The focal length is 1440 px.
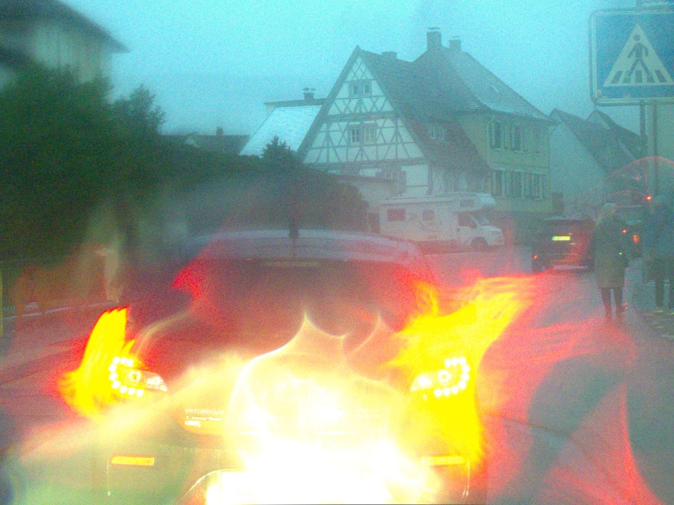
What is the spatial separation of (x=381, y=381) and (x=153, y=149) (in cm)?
2544

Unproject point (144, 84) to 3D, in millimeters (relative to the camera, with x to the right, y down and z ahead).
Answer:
(-4168, -3609, 31313)

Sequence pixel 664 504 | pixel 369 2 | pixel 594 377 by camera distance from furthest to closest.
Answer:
pixel 594 377 > pixel 664 504 > pixel 369 2

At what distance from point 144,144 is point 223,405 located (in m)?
25.3

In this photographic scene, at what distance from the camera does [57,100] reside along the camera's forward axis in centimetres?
2947

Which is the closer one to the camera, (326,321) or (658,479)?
(326,321)

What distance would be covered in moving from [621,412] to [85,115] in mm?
19494

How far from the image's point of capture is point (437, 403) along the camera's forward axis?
5587 millimetres

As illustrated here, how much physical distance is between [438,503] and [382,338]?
0.66 metres

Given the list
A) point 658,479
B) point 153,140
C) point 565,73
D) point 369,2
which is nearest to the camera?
point 369,2

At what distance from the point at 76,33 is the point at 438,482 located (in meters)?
53.1

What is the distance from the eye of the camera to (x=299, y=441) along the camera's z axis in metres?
5.49

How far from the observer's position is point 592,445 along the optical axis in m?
9.94

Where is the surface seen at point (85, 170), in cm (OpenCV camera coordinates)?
(-504, -163, 2897)

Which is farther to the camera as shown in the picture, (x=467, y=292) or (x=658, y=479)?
(x=658, y=479)

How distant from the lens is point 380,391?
5561 millimetres

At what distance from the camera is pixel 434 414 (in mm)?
5598

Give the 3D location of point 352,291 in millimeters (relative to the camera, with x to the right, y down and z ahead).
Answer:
(60, 151, 5688)

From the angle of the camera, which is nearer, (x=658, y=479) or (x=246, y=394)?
(x=246, y=394)

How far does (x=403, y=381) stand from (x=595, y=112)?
23.7ft

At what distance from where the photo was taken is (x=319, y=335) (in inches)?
219

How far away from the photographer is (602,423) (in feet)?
34.9

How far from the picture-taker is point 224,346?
553 cm
